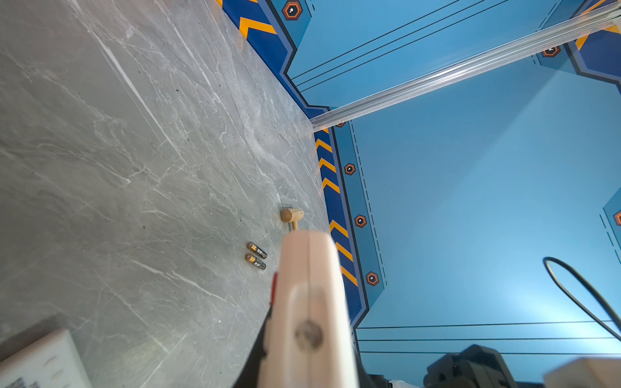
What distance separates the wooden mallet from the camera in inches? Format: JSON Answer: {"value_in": 17.9}
